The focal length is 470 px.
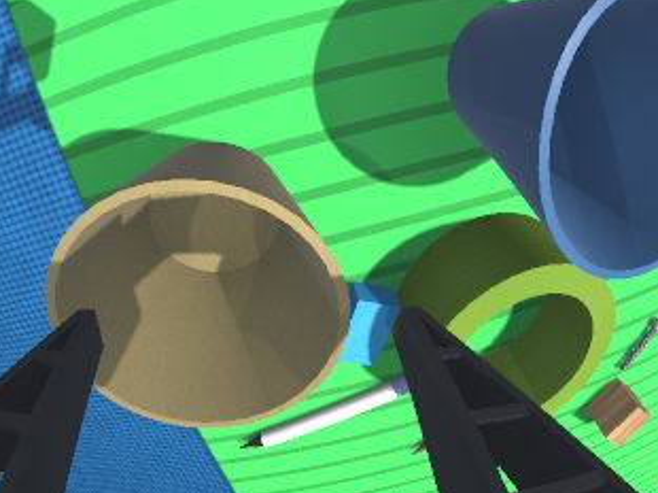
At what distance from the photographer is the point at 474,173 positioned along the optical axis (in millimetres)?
203

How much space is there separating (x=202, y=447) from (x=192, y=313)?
56.97 inches

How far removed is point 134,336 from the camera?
6.12 inches

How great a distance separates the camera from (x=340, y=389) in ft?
0.835

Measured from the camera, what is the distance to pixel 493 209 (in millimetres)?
213

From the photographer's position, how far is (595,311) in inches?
7.49

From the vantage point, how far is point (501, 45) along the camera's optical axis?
127 millimetres

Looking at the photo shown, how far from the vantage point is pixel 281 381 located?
151mm

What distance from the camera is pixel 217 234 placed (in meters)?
0.195

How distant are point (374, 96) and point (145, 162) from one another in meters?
0.096

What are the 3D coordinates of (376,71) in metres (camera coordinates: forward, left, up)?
(0.176, -0.020, 0.068)

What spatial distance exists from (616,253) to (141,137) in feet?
0.581

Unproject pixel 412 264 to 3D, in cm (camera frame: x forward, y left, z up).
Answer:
(22.0, -3.9, -0.8)

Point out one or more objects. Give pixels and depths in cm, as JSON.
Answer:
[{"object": "cup", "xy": [204, 292], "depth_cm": 19.3}, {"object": "block", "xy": [370, 321], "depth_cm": 21.4}, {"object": "pen", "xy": [330, 415], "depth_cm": 25.3}, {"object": "bolt", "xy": [642, 343], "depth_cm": 27.5}]
